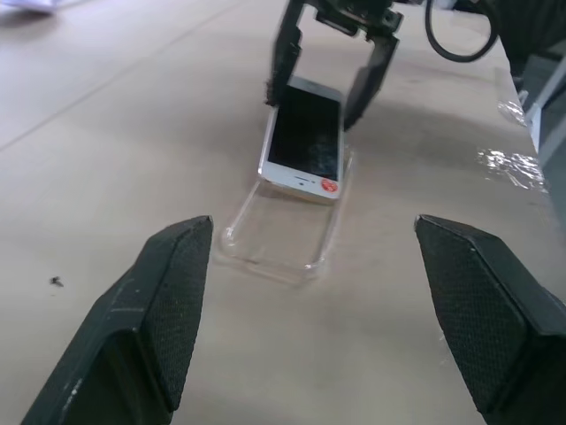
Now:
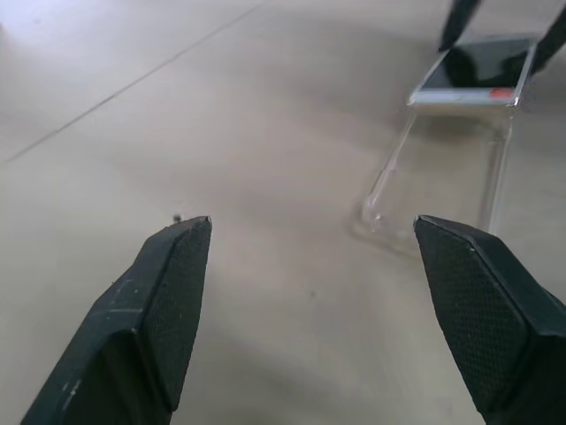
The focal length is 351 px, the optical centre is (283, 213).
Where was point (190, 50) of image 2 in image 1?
[66, 105]
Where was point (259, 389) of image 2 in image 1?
out of view
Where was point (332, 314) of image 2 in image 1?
hidden
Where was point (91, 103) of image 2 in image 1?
out of view
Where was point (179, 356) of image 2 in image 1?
on the gripper
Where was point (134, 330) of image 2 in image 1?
on the gripper
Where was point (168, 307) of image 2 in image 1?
on the gripper
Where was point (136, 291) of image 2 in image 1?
on the gripper
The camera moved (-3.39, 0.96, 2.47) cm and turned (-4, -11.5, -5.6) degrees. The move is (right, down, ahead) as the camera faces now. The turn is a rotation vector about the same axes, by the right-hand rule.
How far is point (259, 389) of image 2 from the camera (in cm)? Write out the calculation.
In image 1: out of view, so can't triangulate
Estimated depth: about 10.2 cm
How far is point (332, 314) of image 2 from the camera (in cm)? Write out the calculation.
In image 1: hidden, so can't triangulate
Estimated depth: about 12.6 cm
